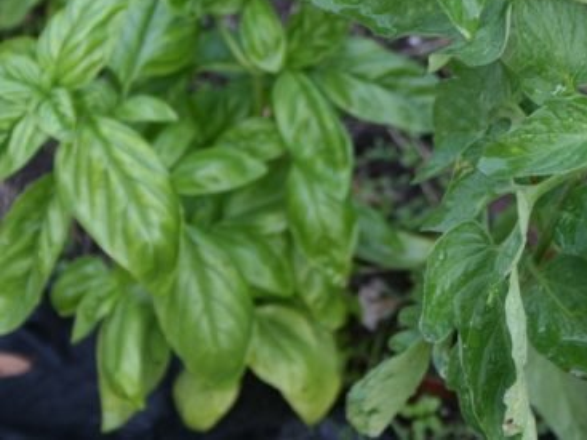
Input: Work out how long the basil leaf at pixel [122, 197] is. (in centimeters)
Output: Roughly 7.9 centimetres
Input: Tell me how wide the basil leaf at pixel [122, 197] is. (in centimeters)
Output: Roughly 4.5 centimetres
